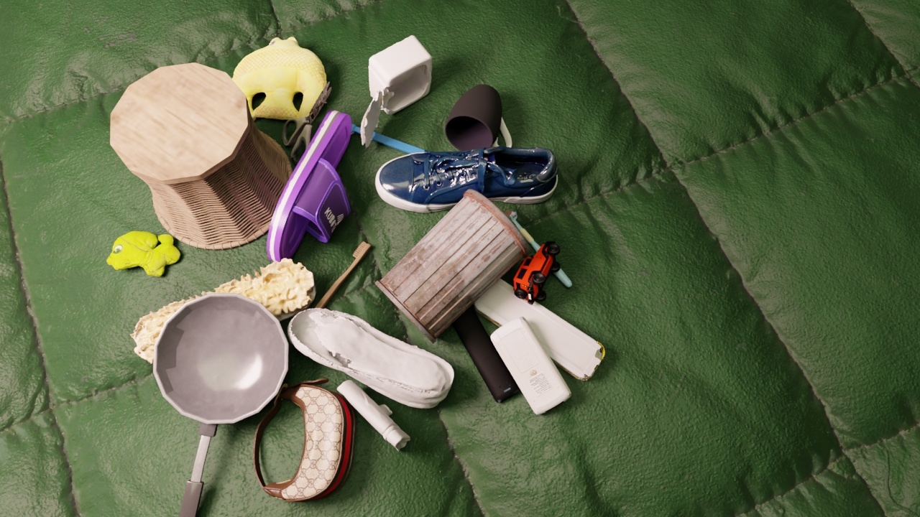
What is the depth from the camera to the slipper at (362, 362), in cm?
94.1
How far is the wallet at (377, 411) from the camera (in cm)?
91.1
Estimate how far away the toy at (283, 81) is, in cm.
112.4
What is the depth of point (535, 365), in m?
0.94
